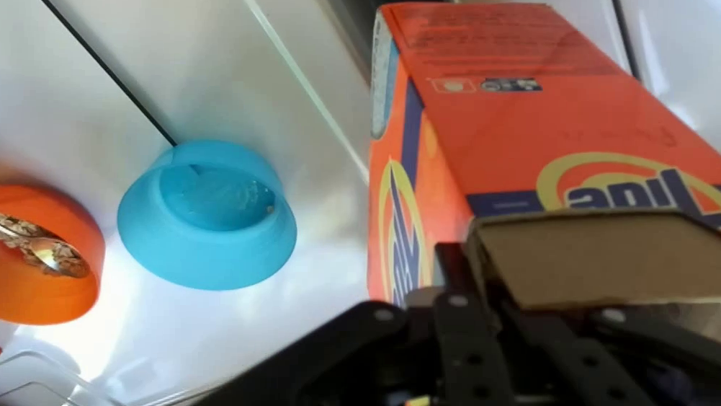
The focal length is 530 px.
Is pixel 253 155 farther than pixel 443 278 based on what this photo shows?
Yes

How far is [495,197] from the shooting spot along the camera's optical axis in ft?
0.508

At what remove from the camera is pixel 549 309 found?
0.405ft

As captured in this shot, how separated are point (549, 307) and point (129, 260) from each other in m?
0.406

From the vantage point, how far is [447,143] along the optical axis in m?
0.176

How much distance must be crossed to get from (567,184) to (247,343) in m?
0.431

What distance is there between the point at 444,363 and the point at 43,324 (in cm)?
42.7

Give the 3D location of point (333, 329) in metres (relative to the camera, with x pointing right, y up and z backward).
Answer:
(-0.006, -0.028, -0.114)

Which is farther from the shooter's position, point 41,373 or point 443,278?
point 41,373

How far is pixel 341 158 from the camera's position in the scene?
1.285 ft

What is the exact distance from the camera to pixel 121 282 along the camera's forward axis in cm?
46.6

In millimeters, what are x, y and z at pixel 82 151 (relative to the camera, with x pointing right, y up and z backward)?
(-198, 37, -379)

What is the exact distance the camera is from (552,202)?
0.502 ft

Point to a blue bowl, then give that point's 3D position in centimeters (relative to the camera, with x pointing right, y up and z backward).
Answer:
(207, 250), at (-12.1, -3.8, -41.9)

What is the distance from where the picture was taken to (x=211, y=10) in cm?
32.5

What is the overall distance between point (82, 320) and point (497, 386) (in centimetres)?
50.4

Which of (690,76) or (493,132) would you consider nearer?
(493,132)

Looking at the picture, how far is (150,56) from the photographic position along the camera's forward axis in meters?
0.342
